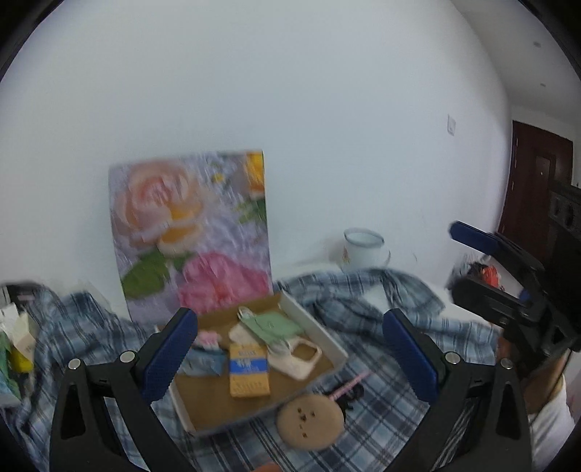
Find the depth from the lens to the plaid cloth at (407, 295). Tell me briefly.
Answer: Estimated at 18 inches.
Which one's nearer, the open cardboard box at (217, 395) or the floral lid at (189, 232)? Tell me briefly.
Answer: The open cardboard box is closer to the camera.
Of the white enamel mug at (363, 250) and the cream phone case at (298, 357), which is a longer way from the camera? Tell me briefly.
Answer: The farther one is the white enamel mug.
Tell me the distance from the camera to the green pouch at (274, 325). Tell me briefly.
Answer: Maybe 13 inches.
